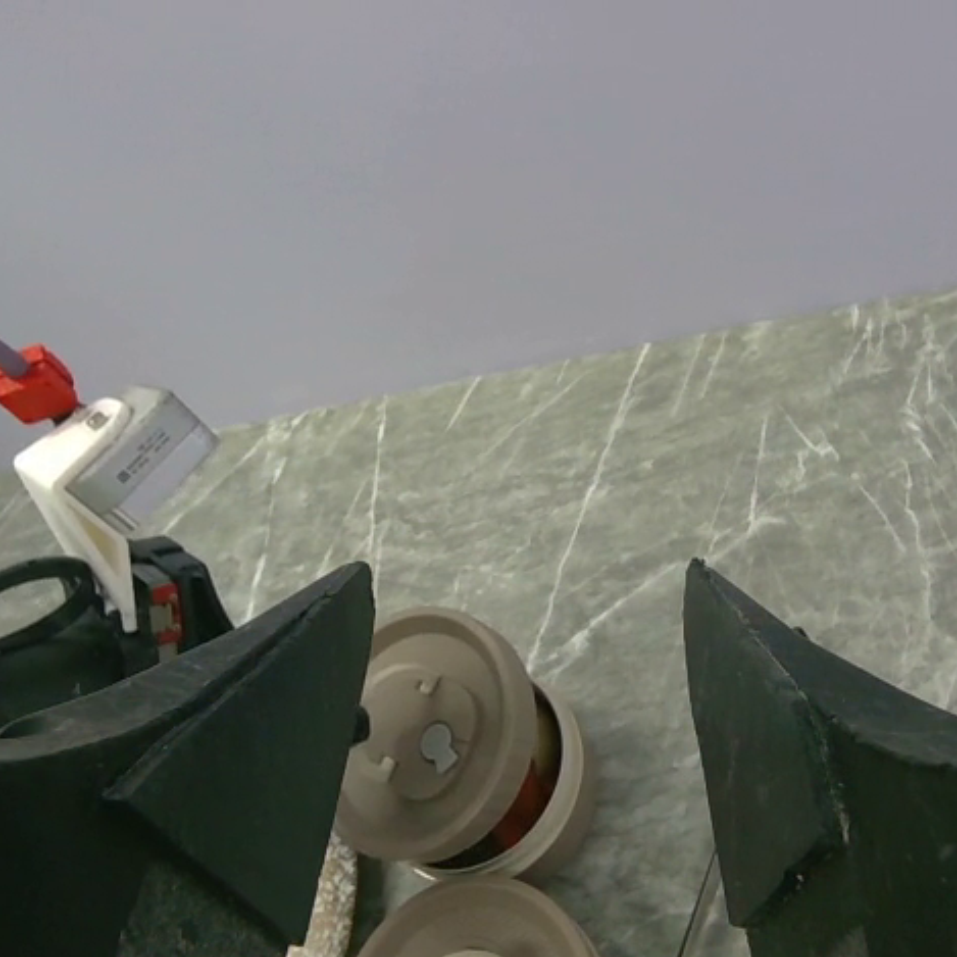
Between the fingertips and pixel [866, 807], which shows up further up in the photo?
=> the fingertips
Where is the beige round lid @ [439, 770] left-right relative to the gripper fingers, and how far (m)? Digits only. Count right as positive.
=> -0.046
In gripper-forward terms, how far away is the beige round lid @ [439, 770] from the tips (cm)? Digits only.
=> 5.0
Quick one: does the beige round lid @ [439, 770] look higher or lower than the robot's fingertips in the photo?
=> lower
